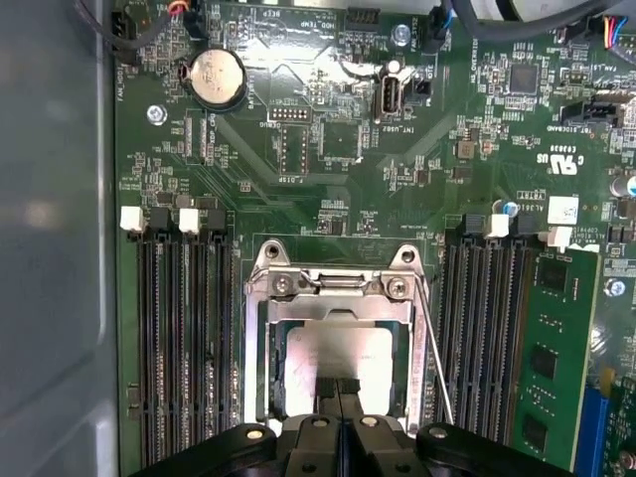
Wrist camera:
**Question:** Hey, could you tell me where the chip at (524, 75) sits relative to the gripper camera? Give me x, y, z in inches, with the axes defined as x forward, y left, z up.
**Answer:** (6.3, -3.3, 2.7)

